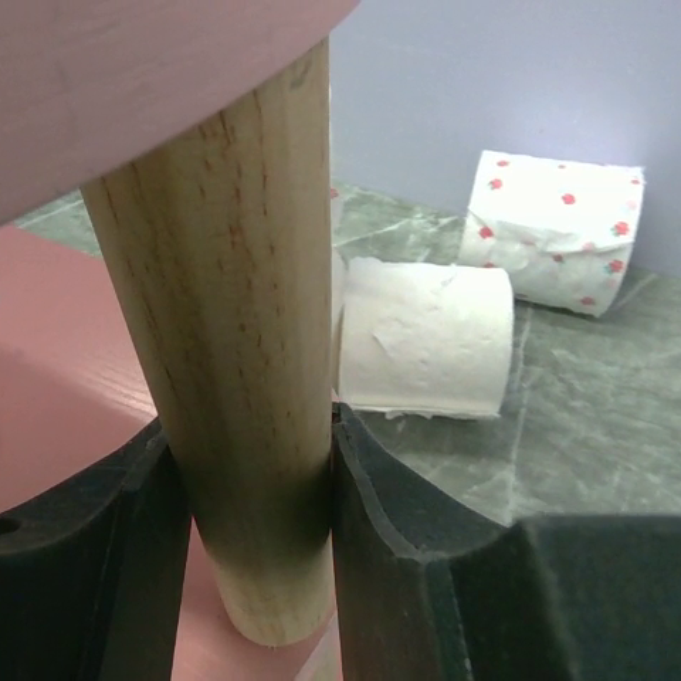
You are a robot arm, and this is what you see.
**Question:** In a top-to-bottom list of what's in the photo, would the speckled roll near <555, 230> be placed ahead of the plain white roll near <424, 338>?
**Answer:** Yes.

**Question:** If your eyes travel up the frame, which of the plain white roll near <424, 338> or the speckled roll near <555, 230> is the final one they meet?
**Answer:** The speckled roll.

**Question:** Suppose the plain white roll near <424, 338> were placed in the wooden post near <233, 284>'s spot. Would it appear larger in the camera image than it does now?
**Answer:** Yes.

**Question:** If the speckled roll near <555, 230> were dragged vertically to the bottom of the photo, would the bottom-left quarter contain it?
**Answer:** No.

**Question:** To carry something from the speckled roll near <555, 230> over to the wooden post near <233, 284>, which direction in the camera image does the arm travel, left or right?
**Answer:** Left.

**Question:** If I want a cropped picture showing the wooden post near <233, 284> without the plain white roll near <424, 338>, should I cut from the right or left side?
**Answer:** Right.

